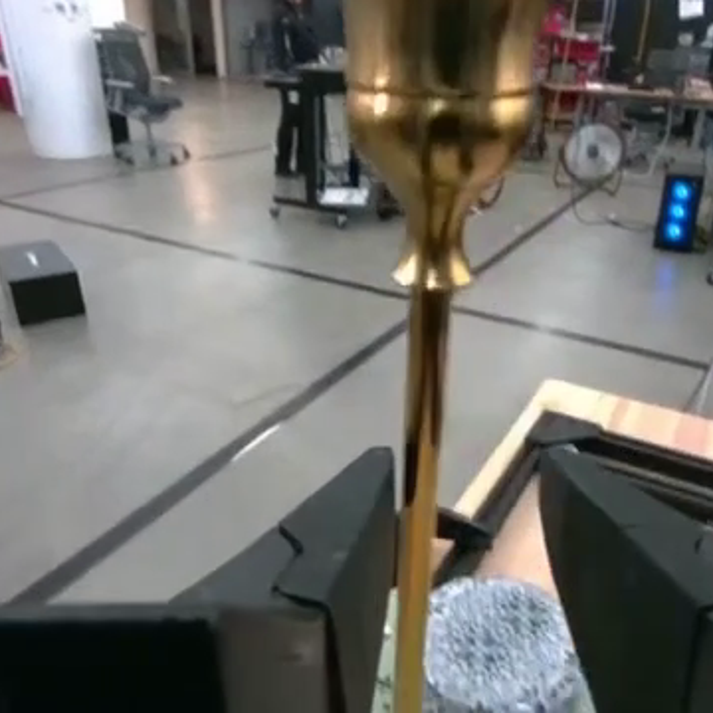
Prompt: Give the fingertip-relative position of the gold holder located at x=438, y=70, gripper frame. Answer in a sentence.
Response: Relative to the jaws and in their own frame, the gold holder is 0.007 m to the left, 0.061 m up and 0.022 m back.

